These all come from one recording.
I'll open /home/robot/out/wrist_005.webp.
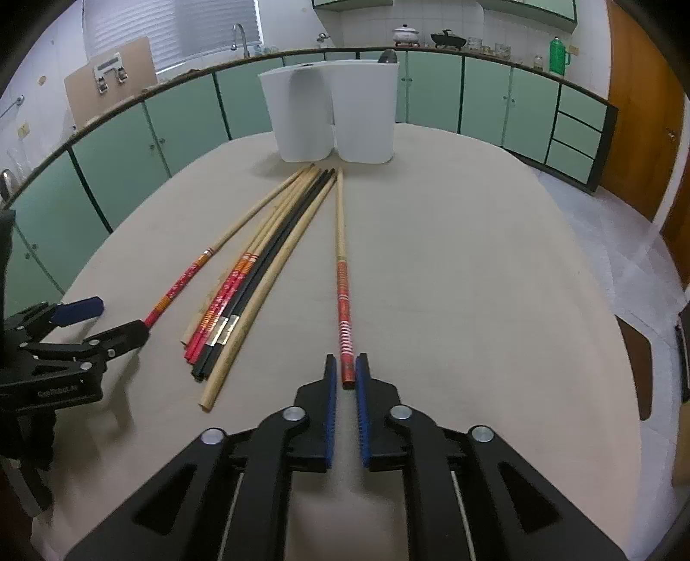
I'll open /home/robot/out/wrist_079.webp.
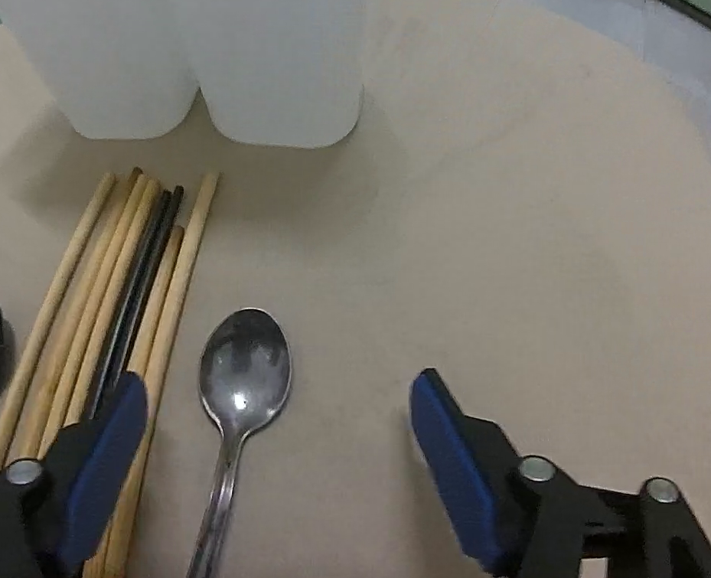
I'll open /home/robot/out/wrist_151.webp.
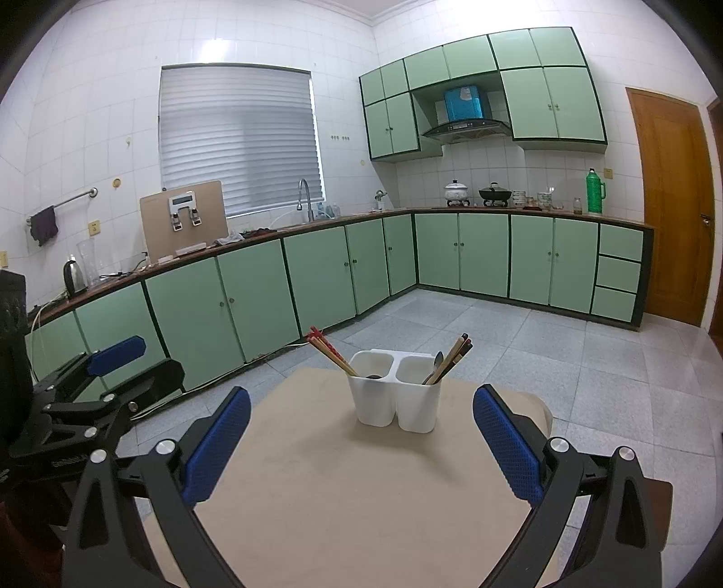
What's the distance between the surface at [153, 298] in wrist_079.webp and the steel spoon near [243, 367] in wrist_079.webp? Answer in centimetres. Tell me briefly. 4.3 cm
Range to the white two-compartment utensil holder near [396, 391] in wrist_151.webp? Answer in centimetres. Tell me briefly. 41.3 cm, roughly.
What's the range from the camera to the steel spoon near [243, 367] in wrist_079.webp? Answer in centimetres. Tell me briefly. Looks like 14.0 cm.
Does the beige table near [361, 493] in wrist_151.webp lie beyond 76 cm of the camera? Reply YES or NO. NO
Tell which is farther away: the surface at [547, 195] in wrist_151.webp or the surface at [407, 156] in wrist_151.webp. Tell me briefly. That's the surface at [407, 156] in wrist_151.webp.
